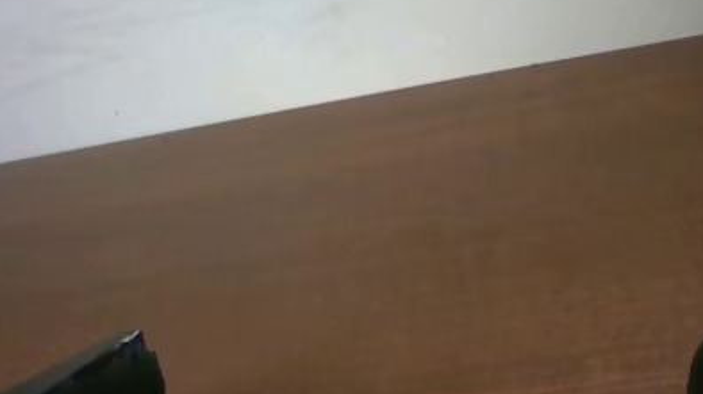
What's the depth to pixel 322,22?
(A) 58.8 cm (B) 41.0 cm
A
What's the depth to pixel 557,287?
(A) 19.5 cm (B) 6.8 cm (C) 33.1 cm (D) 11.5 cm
C
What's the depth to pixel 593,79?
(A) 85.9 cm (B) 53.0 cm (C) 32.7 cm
B
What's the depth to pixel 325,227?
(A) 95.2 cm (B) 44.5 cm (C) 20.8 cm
B
